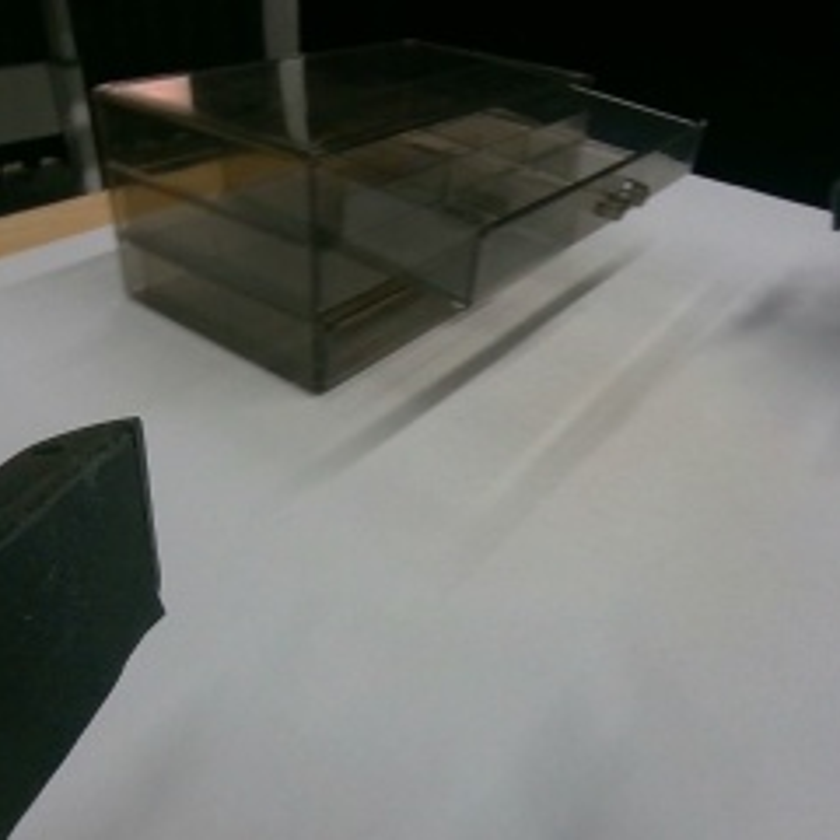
### Length of the box, in inches? Leave out the unit.
11.8

### Work out how far the box is from the camera's viewpoint. I need it in inches. Leave out the unit.
11.0

